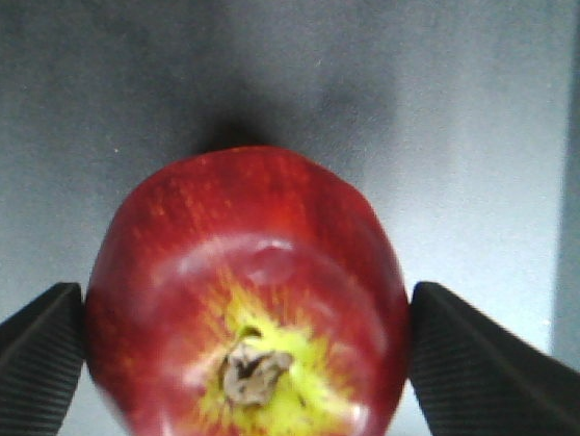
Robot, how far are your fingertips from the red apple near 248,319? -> 2.2 centimeters away.
